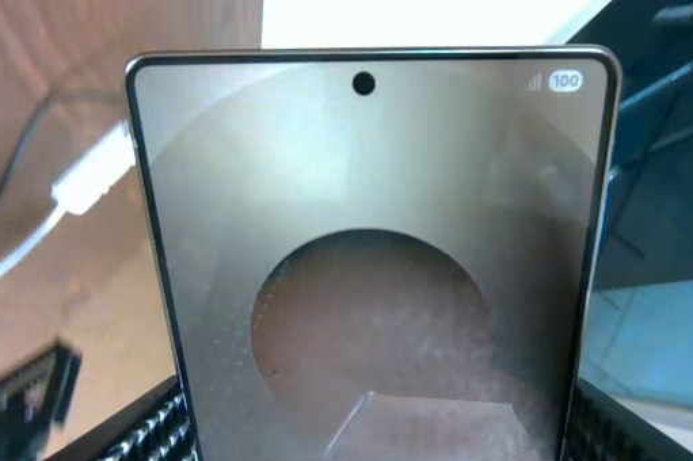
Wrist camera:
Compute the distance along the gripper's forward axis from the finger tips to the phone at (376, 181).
0.005 metres
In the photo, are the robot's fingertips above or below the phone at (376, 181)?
below
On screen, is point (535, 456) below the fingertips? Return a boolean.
true
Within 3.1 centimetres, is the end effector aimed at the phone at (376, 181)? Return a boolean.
false
